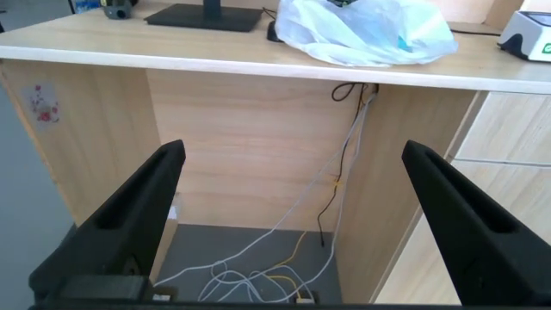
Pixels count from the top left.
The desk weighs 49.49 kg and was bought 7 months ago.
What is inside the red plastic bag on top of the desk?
The plastic bag on the desk is white rather than red, and I can't clearly tell what's in it.
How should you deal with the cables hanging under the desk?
Move them gently and avoid tugging, since they may still be connected to something.
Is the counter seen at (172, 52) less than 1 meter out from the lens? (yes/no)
yes
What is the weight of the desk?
The desk weighs 49.49 kg.
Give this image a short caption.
Wooden desk with tangled cables underneath
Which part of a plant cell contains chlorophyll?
The chloroplasts
